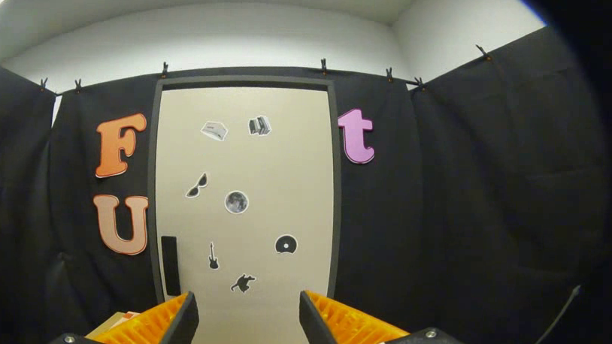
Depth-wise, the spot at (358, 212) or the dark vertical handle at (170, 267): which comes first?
the dark vertical handle at (170, 267)
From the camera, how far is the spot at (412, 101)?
49.4 in
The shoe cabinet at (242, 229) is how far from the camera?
16.9 in
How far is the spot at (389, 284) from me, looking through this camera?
42.5 in
